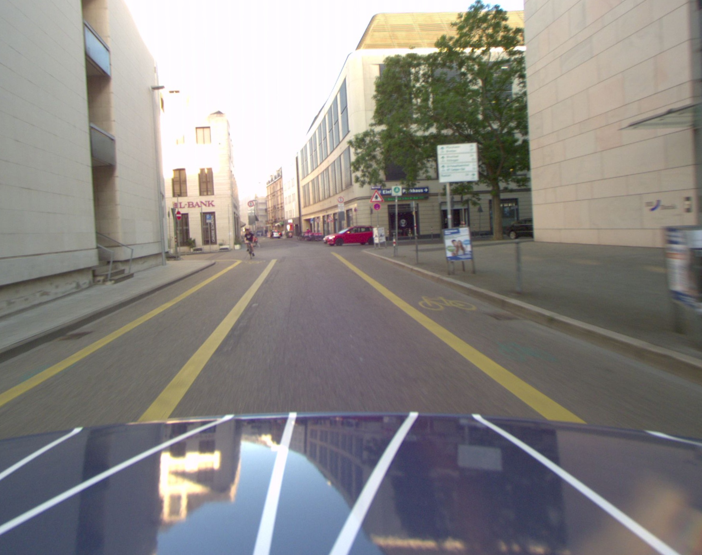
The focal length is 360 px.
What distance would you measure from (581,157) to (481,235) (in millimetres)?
19953

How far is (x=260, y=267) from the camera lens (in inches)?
619

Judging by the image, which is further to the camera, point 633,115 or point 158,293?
point 633,115

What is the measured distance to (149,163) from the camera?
14.7m

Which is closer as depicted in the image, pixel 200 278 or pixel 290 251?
pixel 200 278

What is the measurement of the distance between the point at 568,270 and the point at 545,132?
29.1 feet

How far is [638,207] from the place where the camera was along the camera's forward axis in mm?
13020

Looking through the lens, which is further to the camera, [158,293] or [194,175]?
[194,175]

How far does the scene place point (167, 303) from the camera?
28.8 feet

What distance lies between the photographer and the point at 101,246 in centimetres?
1148

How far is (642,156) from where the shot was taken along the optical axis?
12.6 meters

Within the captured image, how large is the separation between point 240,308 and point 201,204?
26.0 metres

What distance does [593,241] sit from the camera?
1496 cm

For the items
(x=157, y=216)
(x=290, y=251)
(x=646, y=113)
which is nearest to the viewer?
(x=646, y=113)

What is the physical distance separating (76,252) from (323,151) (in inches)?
1751

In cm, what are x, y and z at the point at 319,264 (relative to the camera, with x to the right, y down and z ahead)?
(-153, -58, 1579)

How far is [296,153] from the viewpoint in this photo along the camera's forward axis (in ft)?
230

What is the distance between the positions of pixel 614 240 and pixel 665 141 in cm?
349

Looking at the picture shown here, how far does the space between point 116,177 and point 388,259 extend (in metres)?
11.4

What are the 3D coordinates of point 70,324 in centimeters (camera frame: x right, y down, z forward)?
(-567, 97, 652)

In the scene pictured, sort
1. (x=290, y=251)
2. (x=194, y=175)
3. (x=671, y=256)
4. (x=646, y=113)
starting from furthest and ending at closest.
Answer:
(x=194, y=175)
(x=290, y=251)
(x=646, y=113)
(x=671, y=256)

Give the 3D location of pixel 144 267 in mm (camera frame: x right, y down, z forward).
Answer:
(-8952, -392, 14175)

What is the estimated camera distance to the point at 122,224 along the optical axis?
1173cm
